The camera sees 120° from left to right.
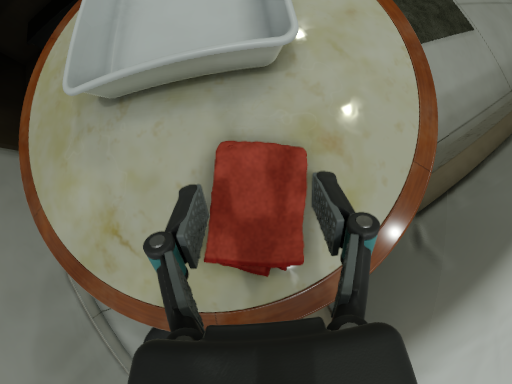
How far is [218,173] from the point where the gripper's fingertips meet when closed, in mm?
96

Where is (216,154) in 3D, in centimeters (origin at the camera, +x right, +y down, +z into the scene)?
(-3.7, -3.5, 22.6)

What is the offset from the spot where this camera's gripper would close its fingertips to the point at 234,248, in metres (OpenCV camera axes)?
(-0.022, 0.046, 0.092)

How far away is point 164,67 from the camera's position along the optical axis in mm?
196

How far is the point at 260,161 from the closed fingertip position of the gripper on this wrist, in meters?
0.096

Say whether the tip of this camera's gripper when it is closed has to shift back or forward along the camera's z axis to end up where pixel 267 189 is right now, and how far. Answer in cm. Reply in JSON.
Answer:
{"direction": "forward", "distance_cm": 9.2}

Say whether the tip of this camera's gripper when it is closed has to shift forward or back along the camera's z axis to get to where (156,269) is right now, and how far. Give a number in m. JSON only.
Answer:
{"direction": "back", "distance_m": 0.036}

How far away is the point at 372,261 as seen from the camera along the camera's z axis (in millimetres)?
238

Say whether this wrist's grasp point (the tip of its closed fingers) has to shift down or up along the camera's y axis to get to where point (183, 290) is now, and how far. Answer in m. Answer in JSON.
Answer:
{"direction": "down", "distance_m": 0.027}

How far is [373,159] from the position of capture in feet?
0.786

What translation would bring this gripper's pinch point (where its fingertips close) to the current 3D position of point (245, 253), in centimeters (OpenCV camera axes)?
(-1.2, 5.1, 9.1)

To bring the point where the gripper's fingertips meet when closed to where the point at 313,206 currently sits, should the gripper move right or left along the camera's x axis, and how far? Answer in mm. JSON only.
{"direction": "right", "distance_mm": 33}

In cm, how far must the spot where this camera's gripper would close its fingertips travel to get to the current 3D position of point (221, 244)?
10.4

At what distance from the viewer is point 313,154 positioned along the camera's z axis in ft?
0.792

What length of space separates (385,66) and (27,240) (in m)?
1.115

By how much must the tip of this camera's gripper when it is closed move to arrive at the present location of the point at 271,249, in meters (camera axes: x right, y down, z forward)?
(0.013, 0.047, 0.090)

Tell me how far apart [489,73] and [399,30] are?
4.156 ft

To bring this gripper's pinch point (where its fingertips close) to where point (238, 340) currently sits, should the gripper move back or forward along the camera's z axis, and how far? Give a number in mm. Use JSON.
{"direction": "back", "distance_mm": 83}

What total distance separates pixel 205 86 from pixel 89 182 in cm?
18.0

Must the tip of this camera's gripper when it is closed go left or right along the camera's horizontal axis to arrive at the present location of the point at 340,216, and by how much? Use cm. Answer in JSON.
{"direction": "right", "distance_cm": 3.6}
